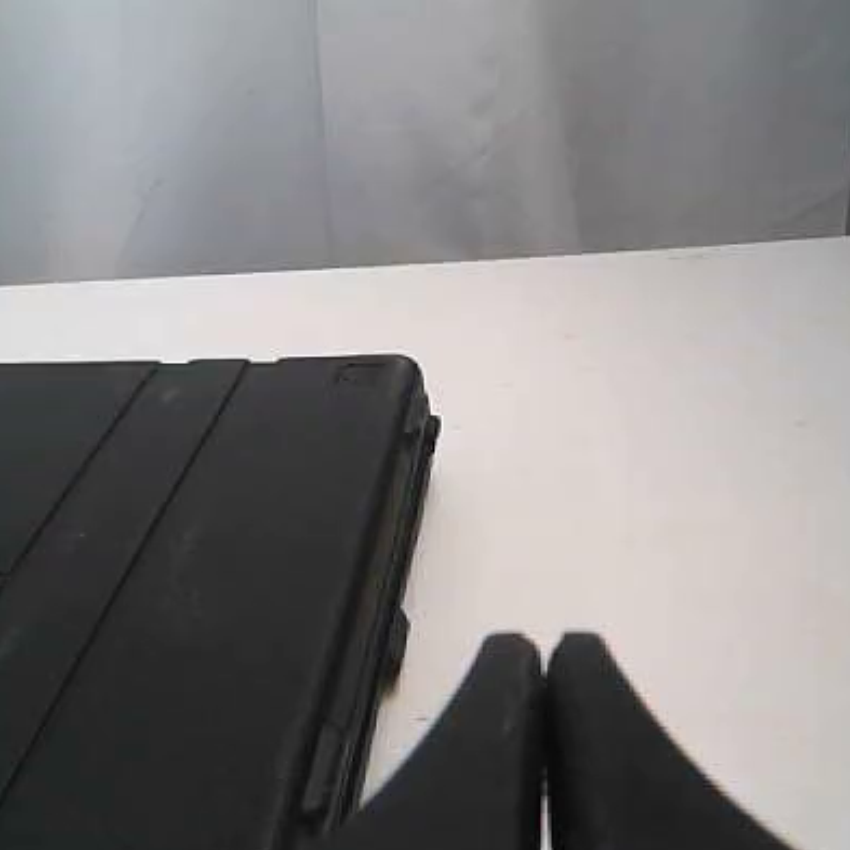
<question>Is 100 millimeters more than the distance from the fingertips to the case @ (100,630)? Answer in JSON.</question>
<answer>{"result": false}</answer>
